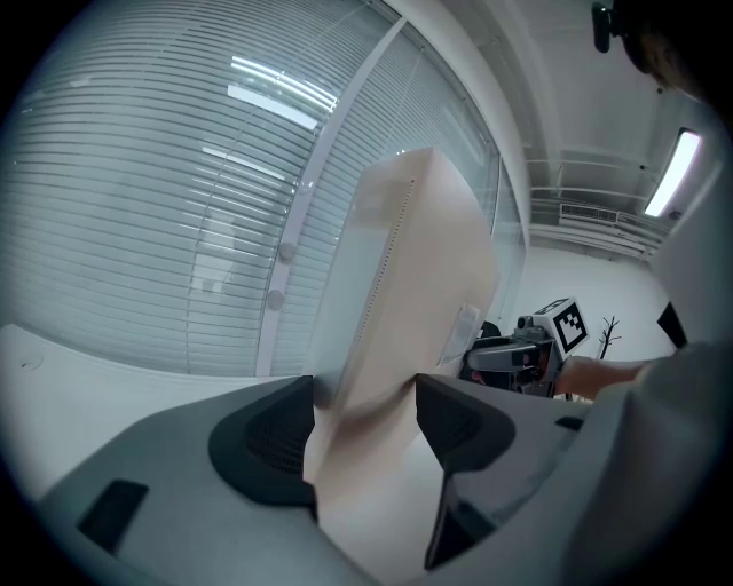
[request] In this picture, how far from the camera is the box at (411, 286) (inches)?
[reply] 2.8 in.
[request] In this picture, how far from the camera is the spot at pixel (305, 196) (inches)?
[reply] 12.1 in.
[request] In this picture, how far from the camera is the spot at pixel (502, 386) (inches)?
[reply] 7.9 in.
[request] In this picture, how far from the camera is the spot at pixel (482, 379) (inches)?
[reply] 8.7 in.
